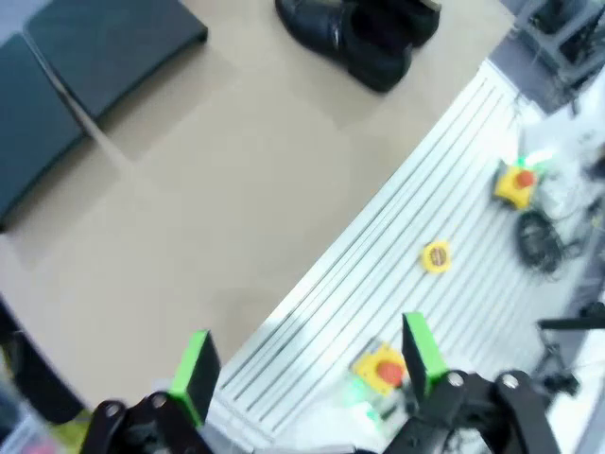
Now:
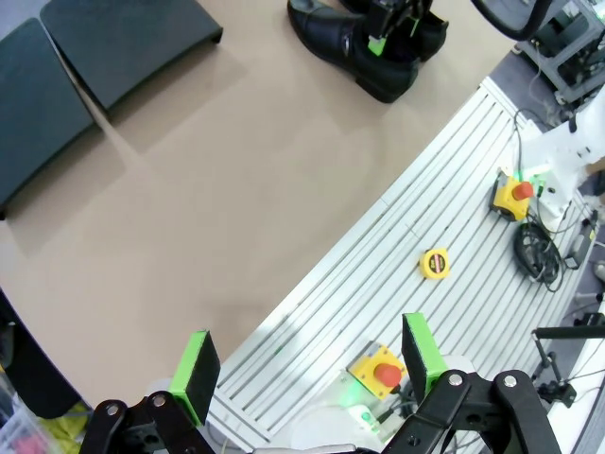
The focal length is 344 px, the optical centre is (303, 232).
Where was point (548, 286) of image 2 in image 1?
[551, 274]
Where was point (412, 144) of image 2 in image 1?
[409, 137]
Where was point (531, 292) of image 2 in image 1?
[534, 282]
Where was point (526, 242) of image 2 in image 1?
[527, 231]
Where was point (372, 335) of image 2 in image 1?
[374, 332]
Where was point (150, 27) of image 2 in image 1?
[135, 31]
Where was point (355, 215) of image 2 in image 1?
[353, 213]
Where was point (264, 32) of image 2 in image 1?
[253, 28]
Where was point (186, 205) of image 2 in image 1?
[181, 211]
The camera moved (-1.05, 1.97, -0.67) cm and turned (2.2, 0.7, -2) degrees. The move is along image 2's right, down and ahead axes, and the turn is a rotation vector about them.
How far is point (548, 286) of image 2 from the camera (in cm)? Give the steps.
Same point in image 1: (551, 274)
Lens distortion: too large to triangulate
Depth ≈ 69.1 cm
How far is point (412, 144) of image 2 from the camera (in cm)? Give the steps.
Same point in image 1: (409, 137)
Lens distortion: too large to triangulate
Depth ≈ 54.6 cm
